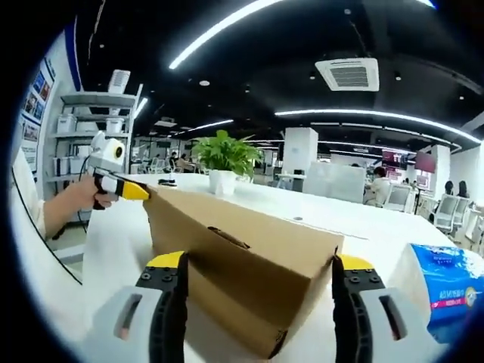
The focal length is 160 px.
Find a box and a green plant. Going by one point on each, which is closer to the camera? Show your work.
Box: at (259, 271), depth ≈ 8.2 cm
Green plant: at (221, 153), depth ≈ 74.9 cm
Comparison: 8.2 < 74.9
Closer to the camera: box
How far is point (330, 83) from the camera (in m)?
2.131
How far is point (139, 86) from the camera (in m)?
1.452
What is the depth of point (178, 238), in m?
0.144
